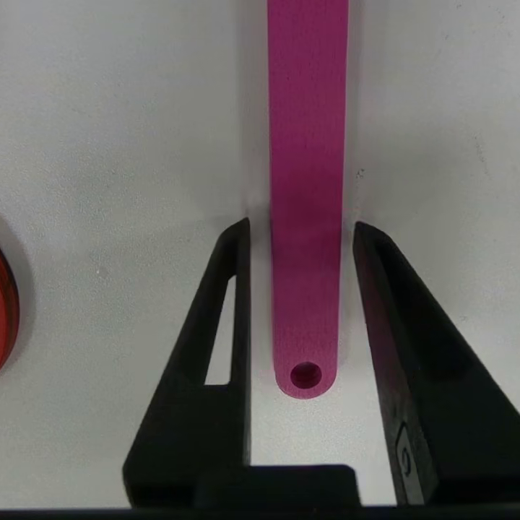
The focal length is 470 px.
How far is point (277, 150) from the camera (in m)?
0.11
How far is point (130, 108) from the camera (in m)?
0.11
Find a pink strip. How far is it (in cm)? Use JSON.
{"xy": [307, 22], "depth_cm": 10.2}
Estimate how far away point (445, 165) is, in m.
0.12
